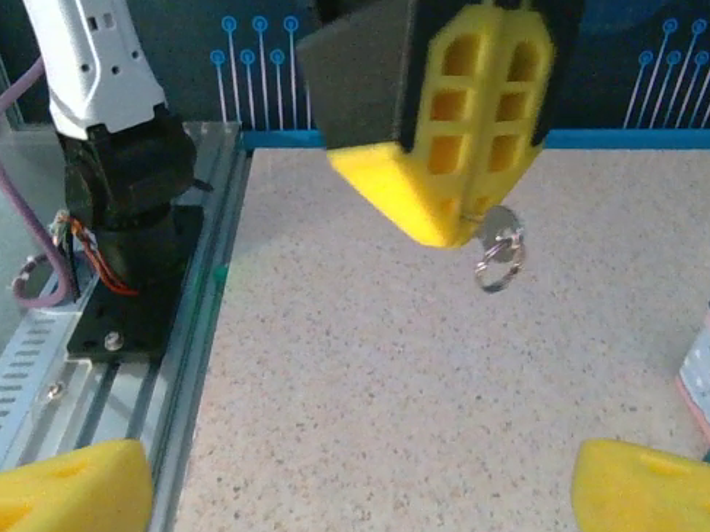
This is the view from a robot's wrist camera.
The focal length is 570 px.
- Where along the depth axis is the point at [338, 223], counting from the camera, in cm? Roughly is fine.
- I'd say 56 cm.
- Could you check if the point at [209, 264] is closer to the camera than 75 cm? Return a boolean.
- true
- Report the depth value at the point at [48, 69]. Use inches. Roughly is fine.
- I'd say 14 in.
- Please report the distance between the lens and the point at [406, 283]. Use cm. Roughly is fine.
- 49 cm.
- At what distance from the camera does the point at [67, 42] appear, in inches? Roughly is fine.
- About 13 in.
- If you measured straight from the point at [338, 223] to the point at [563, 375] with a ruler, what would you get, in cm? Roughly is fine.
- My estimate is 25 cm.
